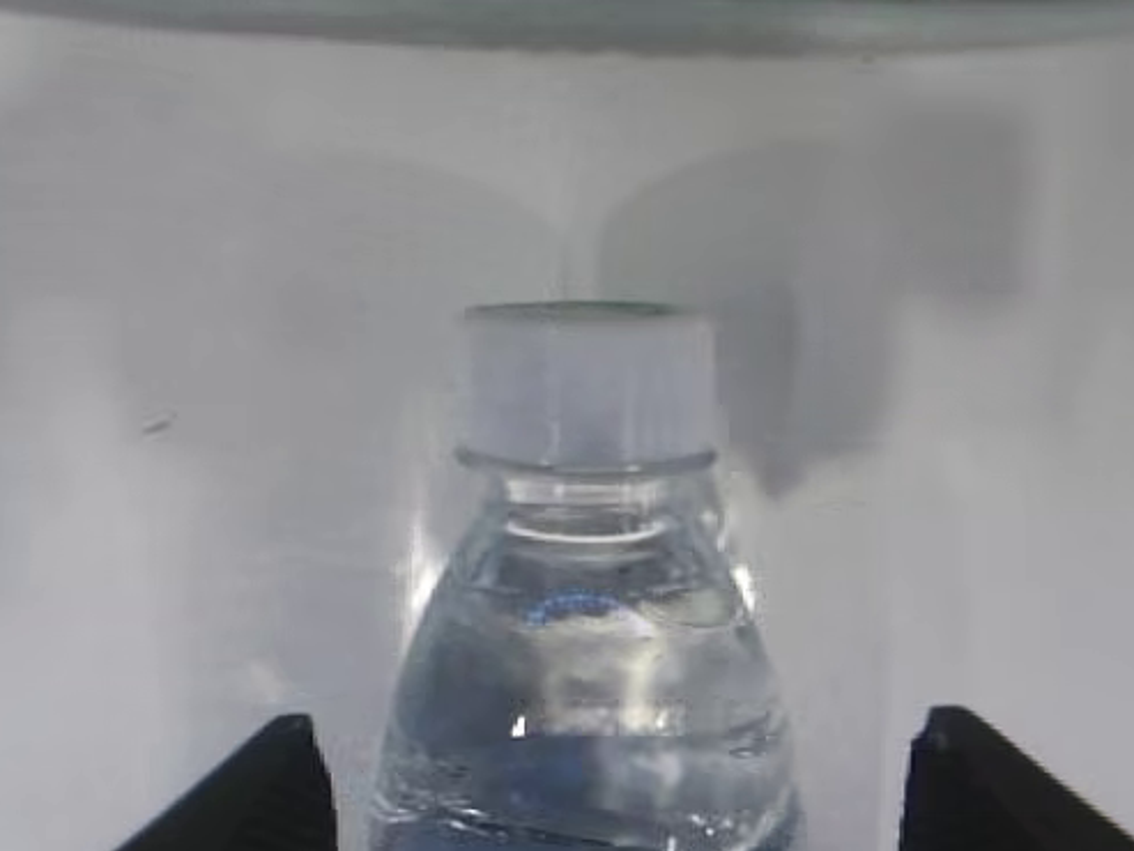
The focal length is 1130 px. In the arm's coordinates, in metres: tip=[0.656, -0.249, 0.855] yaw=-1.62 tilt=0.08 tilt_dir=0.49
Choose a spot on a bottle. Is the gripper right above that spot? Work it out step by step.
Bottle: pixel (585, 780)
Going straight down, the gripper lands at: (615, 679)
Offset right in the picture: about -0.003 m
Offset up in the picture: about -0.011 m
Picture right, in the arm's axes = (cos(yaw), sin(yaw)) = (cos(-1.62), sin(-1.62)) = (-0.049, -0.999)
Picture up, in the arm's axes = (-sin(yaw), cos(yaw)) = (0.999, -0.049)
Move = offset right * picture right + offset up * picture up = -0.003 * (-0.049, -0.999) + (-0.011) * (0.999, -0.049) = (-0.011, 0.004) m
Goal = tip + move = (0.656, -0.249) + (-0.011, 0.004) = (0.645, -0.245) m
Length of the move = sqrt((-0.011)^2 + 0.004^2) = 0.012 m
Lined up (within 0.02 m)? 0.012 < 0.02, so yes
